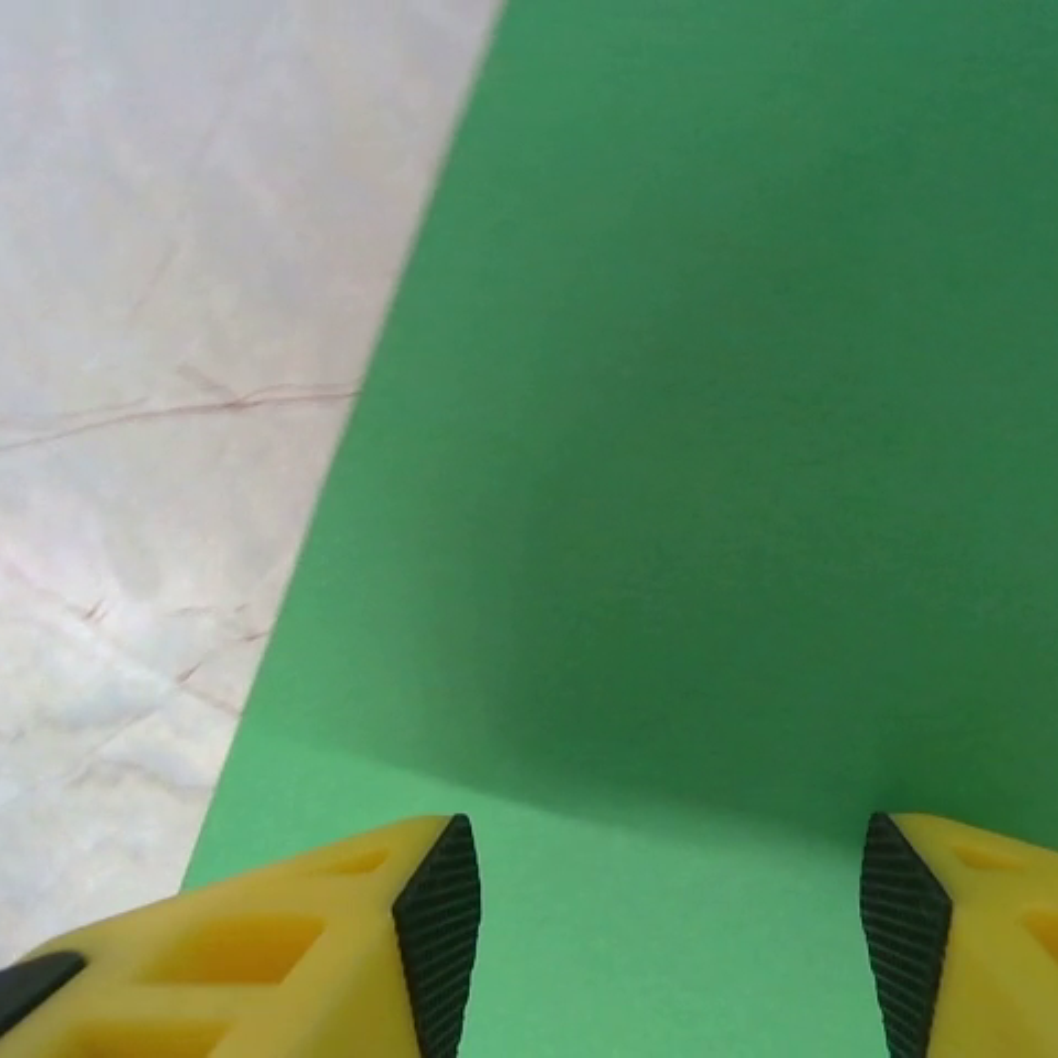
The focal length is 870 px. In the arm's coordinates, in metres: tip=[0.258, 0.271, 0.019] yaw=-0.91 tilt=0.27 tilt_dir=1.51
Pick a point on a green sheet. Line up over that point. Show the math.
Green sheet: at (858, 428)
Where the gripper would land: (686, 805)
Offset right in the picture: about 0.018 m
Offset up in the picture: about 0.046 m
Picture right, in the arm's axes = (cos(yaw), sin(yaw)) = (cos(-0.91), sin(-0.91)) = (0.614, -0.790)
Picture up, in the arm's axes = (-sin(yaw), cos(yaw)) = (0.790, 0.614)
Move = offset right * picture right + offset up * picture up = 0.018 * (0.614, -0.790) + 0.046 * (0.790, 0.614) = (0.047, 0.014) m
Target = tip + move = (0.258, 0.271) + (0.047, 0.014) = (0.305, 0.285) m
Distance to move = sqrt(0.047^2 + 0.014^2) = 0.049 m
Lined up before the move (within 0.02 m)? 0.049 >= 0.02, so no
